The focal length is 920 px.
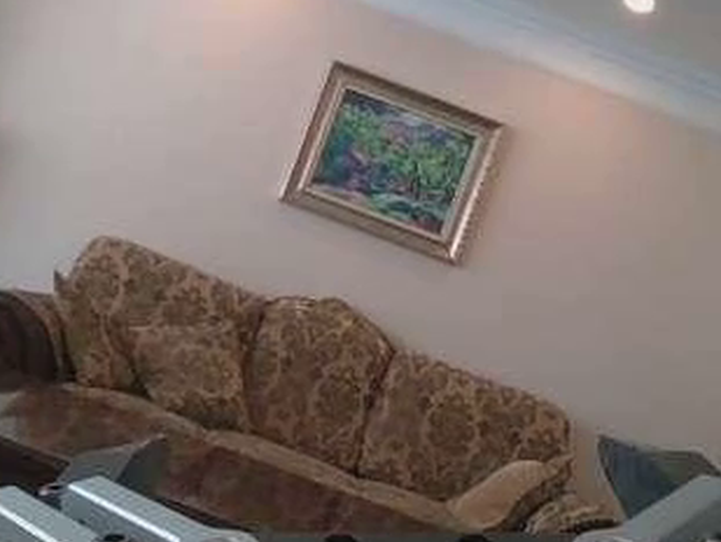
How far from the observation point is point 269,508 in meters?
2.005

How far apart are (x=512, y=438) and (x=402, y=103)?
4.840 ft

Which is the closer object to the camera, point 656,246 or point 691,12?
point 691,12

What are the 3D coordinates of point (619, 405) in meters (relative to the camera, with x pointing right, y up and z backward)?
(1.098, -0.569, -3.915)

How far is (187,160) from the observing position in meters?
3.887

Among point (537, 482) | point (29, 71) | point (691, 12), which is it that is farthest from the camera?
point (29, 71)

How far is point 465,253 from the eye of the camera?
12.887ft

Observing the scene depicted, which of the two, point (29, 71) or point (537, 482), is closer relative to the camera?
point (537, 482)

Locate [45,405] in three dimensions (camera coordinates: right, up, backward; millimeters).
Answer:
(-755, -321, -2178)

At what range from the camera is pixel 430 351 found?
12.776ft

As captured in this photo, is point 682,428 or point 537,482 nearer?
point 537,482

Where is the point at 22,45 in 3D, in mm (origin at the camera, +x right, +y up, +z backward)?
(-1460, 973, -3872)

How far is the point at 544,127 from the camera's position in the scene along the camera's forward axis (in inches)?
156.68

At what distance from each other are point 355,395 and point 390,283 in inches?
22.24

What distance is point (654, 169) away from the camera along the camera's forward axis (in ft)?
13.108

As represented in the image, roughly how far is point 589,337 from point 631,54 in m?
1.246

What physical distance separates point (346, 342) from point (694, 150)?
1.765 m

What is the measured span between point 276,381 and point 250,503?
1.549 m

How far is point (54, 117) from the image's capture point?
3.862 metres

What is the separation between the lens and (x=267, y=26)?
155.14 inches

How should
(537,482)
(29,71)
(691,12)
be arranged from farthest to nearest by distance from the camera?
(29,71), (691,12), (537,482)

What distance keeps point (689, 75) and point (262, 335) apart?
7.139 ft

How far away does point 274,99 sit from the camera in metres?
3.923
